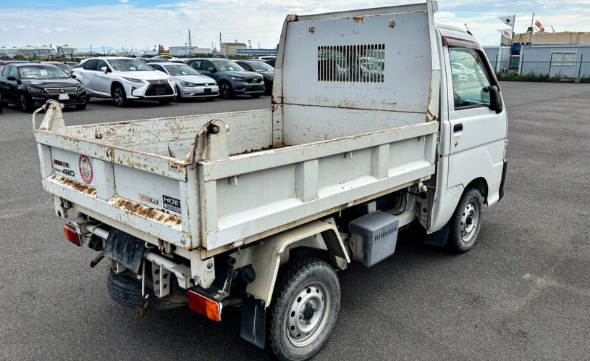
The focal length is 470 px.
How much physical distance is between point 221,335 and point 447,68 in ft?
9.71

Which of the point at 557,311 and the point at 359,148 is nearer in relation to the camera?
the point at 359,148

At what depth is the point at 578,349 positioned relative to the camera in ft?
11.0

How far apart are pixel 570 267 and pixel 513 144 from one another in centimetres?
685

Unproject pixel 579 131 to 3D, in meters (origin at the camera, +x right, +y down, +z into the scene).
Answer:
(7.65, -1.31, 12.52)

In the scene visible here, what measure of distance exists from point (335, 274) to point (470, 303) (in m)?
1.43

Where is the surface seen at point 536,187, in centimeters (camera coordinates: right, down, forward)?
(387, 11, 748)

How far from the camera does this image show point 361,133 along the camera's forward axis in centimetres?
474

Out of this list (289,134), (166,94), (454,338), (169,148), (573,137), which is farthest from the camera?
(166,94)

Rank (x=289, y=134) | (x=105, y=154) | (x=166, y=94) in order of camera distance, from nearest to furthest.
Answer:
(x=105, y=154) < (x=289, y=134) < (x=166, y=94)

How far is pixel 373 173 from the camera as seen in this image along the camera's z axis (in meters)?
3.51

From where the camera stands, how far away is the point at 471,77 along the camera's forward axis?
4575 mm

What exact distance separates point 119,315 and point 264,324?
1.52 meters

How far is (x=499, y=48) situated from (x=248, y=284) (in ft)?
133

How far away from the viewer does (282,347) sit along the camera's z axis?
304 centimetres

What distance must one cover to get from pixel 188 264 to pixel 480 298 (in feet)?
8.68

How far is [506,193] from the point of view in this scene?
282 inches

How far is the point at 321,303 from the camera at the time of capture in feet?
10.9

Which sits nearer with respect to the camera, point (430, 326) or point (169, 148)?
point (430, 326)

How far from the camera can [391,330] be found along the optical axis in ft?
11.7

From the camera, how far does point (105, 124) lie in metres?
3.91

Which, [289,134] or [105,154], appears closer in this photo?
[105,154]

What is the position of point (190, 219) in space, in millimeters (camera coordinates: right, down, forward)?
(-538, 199, 2421)
